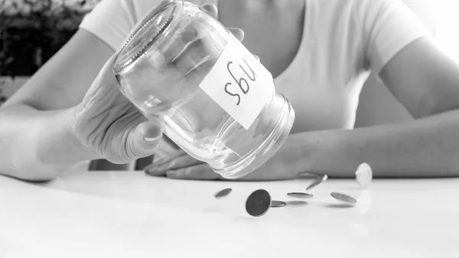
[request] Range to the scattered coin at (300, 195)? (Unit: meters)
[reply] 0.627m
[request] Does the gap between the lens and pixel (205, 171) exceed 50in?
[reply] no
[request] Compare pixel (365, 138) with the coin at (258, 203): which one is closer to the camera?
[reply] the coin at (258, 203)
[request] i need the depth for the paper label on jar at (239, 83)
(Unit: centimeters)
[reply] 49.3cm
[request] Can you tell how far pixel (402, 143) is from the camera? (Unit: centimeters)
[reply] 75.8cm
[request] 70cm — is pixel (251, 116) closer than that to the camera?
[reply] yes
